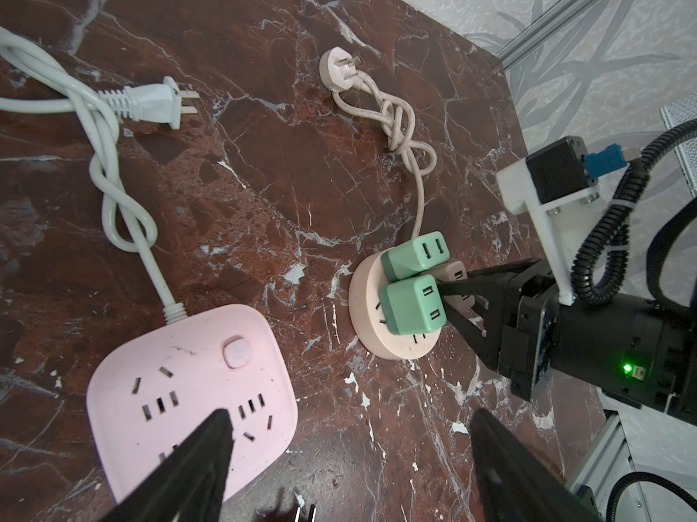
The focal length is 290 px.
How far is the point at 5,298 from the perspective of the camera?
0.158 meters

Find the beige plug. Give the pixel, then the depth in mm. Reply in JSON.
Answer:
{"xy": [450, 273], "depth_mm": 254}

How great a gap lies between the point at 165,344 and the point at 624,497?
0.753 m

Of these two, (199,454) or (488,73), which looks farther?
(488,73)

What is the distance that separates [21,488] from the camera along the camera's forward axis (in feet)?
0.484

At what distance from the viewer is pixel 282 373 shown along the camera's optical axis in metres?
0.199

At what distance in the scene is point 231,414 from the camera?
177 millimetres

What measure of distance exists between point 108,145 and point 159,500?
19.1 centimetres

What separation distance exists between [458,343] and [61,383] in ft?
1.138

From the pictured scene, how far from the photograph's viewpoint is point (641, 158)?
0.520 feet

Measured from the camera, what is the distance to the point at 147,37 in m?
0.226

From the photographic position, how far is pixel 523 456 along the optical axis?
7.1 cm

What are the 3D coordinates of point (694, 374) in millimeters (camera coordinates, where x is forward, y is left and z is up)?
(139, -168, -51)

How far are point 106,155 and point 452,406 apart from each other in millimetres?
363

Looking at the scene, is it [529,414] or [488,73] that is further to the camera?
[488,73]

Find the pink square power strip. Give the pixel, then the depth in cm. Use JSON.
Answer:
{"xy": [190, 384], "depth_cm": 16.9}

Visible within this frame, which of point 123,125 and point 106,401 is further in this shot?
point 123,125

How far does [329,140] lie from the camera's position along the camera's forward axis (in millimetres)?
307

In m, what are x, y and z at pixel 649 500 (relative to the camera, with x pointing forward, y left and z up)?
(0.531, -0.558, -0.414)
